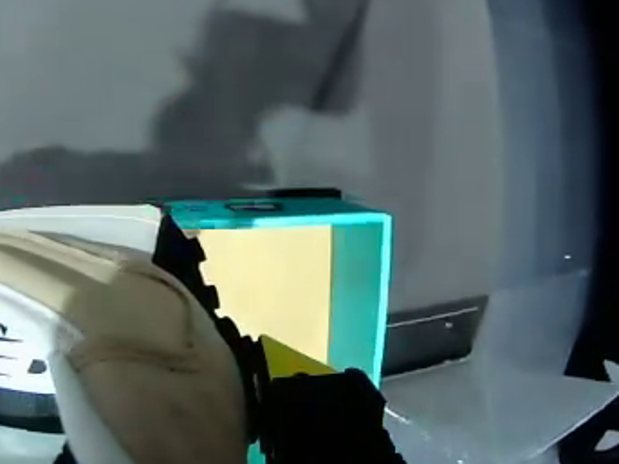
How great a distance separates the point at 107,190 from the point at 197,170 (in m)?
0.107

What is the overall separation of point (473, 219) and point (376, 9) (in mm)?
320

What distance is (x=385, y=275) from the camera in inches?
13.29

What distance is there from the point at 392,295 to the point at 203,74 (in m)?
0.367

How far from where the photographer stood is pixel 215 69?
394mm

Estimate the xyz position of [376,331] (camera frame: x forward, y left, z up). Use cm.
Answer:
(35.2, -6.5, -9.4)

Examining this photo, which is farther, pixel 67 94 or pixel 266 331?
pixel 266 331

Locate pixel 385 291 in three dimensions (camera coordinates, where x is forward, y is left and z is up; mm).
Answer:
(340, -69, -54)

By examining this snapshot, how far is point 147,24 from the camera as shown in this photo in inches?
14.25

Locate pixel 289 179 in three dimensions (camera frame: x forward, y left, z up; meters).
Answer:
(0.440, 0.023, 0.060)

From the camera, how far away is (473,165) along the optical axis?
511mm

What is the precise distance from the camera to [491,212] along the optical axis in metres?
0.534

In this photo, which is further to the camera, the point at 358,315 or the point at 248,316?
the point at 248,316

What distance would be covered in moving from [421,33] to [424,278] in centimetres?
33.6

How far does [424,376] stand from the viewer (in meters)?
0.533

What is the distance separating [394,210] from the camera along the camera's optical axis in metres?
0.484

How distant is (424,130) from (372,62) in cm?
11.3

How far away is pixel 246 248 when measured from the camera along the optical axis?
1.426ft

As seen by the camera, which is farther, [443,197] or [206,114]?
[443,197]

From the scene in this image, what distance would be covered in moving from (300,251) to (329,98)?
18.6cm

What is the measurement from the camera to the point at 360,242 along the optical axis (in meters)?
0.382
